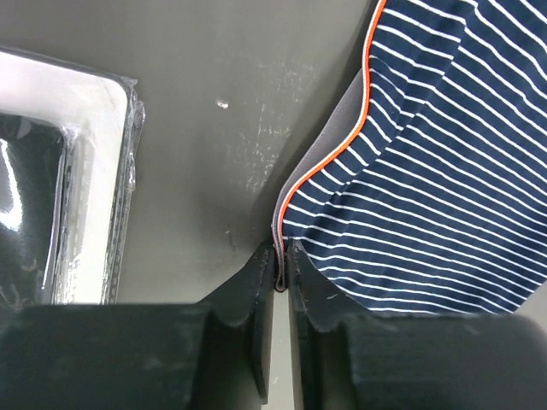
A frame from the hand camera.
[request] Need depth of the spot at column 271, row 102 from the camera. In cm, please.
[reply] 12.4 cm.
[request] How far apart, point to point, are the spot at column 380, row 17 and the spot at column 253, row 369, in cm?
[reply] 12.6 cm.
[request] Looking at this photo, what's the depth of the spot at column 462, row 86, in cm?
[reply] 14.7 cm.
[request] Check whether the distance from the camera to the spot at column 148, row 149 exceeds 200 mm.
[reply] No.
